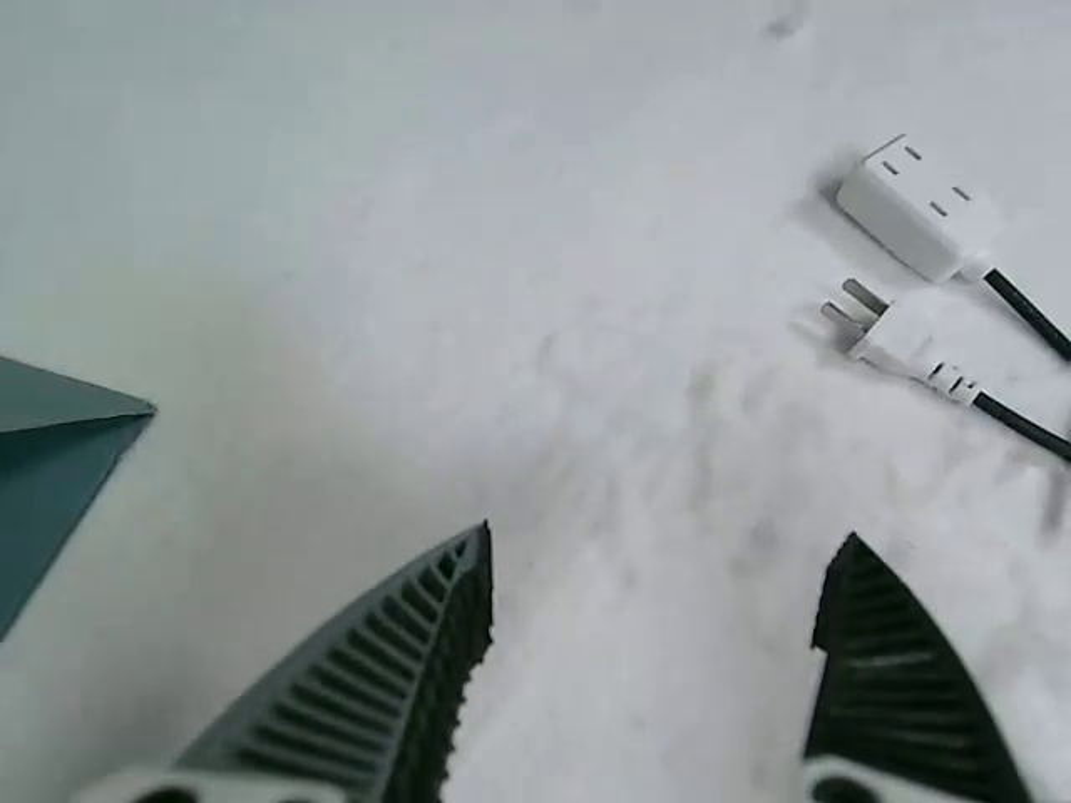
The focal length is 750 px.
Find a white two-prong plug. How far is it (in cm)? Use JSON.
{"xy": [894, 330], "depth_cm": 23.4}
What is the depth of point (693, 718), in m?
0.192
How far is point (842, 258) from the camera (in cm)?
26.3
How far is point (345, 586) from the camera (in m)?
0.209
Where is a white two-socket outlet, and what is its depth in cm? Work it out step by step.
Pixel: (939, 225)
Edges: (858, 164), (987, 258)
Span in pixels = sqrt((987 - 858)^2 + (258 - 164)^2) = 160 px
Physical span: about 5.1 cm
Distance = focal length * physical span / span in pixels = 750 * 5.1 / 160 = 23.9 cm
